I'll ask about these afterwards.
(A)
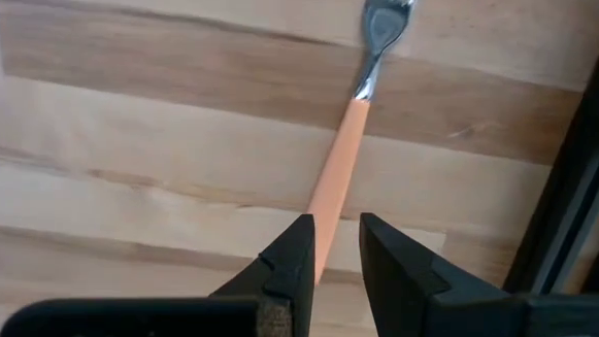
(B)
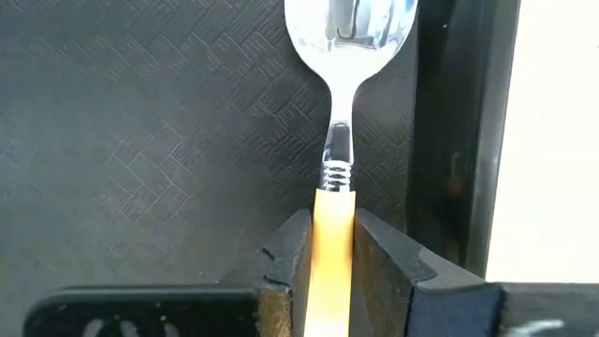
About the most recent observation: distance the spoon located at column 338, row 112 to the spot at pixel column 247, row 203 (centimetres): 5
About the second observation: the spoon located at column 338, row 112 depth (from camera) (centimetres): 10
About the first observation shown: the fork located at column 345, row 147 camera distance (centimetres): 19
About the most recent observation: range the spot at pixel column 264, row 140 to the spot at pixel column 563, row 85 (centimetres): 11
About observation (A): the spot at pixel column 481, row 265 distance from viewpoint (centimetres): 22
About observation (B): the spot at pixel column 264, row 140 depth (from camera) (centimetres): 12
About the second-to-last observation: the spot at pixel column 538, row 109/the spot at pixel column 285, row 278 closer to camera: spot at pixel column 285, row 278
